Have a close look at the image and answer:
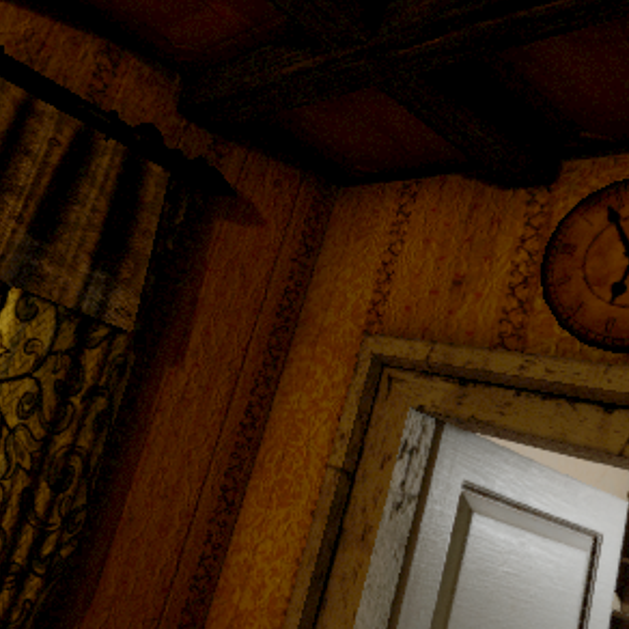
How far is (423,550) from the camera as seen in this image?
6.96 feet

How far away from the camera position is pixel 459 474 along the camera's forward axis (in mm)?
2214

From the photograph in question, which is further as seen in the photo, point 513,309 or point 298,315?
point 298,315

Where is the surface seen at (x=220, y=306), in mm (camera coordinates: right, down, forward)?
(-330, -33, 2361)

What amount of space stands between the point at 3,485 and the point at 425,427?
1.19 metres

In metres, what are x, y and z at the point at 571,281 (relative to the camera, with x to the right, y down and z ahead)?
(0.64, -0.10, 1.88)

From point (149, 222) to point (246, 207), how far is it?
551mm

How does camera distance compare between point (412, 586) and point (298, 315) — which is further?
point (298, 315)

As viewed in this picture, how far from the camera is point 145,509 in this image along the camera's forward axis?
223 cm

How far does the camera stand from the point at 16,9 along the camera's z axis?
1.81 meters

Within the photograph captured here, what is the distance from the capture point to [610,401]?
171cm

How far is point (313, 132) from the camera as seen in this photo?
2357 mm

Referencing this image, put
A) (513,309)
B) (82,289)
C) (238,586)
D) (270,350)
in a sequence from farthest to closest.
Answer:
(270,350), (238,586), (513,309), (82,289)

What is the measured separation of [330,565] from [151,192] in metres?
1.18

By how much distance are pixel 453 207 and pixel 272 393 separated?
2.97 feet

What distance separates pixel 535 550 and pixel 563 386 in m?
0.92

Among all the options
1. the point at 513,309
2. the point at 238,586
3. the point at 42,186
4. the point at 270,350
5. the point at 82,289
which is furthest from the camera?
the point at 270,350

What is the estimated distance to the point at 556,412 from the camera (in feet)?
5.89

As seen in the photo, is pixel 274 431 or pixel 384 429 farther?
pixel 274 431

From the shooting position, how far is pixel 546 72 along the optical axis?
1.69 meters

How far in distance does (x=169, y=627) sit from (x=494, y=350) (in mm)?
1358

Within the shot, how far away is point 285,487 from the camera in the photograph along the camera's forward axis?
236 centimetres

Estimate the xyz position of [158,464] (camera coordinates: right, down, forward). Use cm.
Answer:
(-51, 47, 224)
